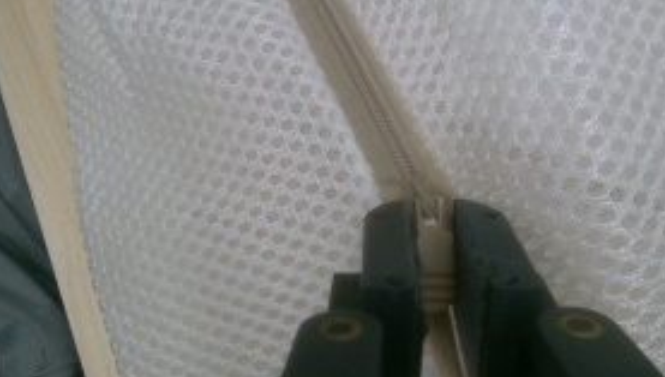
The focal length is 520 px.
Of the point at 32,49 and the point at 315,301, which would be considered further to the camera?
the point at 32,49

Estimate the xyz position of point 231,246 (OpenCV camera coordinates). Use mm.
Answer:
(-20, 12, 106)

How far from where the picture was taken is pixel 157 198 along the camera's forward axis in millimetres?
119

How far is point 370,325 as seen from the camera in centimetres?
6.9

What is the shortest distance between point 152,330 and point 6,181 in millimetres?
182

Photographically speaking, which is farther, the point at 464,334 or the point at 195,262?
the point at 195,262

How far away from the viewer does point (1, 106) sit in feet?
0.860

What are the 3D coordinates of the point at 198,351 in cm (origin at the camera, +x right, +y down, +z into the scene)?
(-2.7, 3.3, 10.8)

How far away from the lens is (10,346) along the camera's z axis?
234 mm

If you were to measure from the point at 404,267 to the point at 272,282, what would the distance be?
1.33 inches

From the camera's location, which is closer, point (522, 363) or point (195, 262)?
point (522, 363)

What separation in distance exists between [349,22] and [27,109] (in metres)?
0.132

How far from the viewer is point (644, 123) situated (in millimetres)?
88

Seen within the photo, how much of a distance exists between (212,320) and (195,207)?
2.3 cm

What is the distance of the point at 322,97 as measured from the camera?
0.107 metres

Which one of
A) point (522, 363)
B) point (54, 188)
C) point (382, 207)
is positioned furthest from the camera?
point (54, 188)

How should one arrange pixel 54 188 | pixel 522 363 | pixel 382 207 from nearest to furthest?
pixel 522 363
pixel 382 207
pixel 54 188

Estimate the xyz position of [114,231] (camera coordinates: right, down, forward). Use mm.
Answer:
(-52, 10, 129)

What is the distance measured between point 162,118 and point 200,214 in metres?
0.026

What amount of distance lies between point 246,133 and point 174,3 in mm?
43

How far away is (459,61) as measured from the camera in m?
0.101

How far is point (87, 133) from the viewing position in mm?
141

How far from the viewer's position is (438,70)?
10.4 cm
